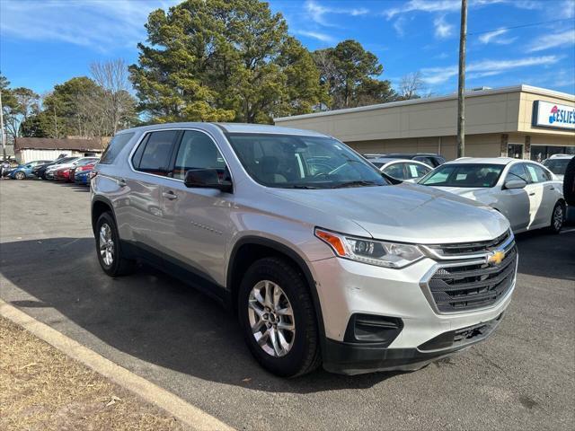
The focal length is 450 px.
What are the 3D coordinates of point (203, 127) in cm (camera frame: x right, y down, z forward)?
(-81, -85, 434)

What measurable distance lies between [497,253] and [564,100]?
25.8 meters

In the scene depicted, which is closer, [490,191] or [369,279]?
[369,279]

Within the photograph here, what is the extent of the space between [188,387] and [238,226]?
1208mm

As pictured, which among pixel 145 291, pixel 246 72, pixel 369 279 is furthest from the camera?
pixel 246 72

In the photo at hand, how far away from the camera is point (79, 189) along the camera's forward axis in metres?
21.8

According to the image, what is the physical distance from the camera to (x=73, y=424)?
260 centimetres

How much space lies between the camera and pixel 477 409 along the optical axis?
118 inches

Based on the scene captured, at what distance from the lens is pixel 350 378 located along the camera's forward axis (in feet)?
11.0

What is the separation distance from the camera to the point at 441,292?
2.79m

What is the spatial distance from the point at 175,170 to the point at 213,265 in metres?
1.24

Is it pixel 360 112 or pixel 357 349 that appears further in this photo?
pixel 360 112

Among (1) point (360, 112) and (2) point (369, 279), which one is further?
(1) point (360, 112)

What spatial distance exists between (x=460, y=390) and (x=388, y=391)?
0.52 m

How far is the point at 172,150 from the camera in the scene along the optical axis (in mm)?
4660

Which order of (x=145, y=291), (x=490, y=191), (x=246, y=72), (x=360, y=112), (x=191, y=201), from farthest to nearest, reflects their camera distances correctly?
(x=246, y=72) > (x=360, y=112) > (x=490, y=191) > (x=145, y=291) > (x=191, y=201)

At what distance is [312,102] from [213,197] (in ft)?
145

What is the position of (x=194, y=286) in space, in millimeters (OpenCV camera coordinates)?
(-866, 665, 4180)

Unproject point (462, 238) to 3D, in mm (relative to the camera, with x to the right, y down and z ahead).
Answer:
(1121, 147, 2879)

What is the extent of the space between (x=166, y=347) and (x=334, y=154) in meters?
2.38

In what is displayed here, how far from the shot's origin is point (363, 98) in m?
55.6

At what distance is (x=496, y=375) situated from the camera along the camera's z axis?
11.3ft

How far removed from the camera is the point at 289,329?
10.3 ft
